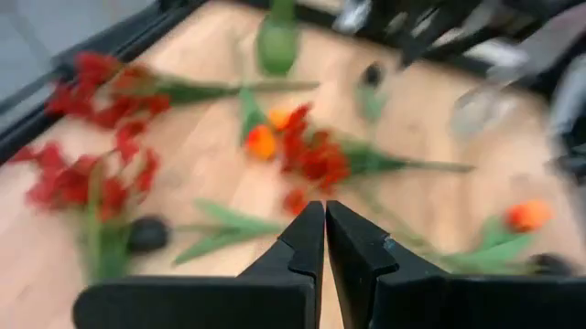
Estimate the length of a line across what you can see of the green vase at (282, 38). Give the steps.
Physical span ~ 6.5 cm
Opposite edges: (256, 38), (298, 38)
Apparent span = 298 - 256 = 42 px
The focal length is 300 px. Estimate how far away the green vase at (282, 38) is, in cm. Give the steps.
Depth = focal length * physical span / apparent span = 300 * 6.5 / 42 = 46.4 cm
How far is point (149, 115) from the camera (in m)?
0.404
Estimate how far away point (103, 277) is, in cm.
25.4
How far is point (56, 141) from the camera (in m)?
0.359
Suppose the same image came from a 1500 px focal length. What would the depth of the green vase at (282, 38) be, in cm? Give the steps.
Depth = focal length * physical span / apparent span = 1500 * 6.5 / 42 = 232.1 cm
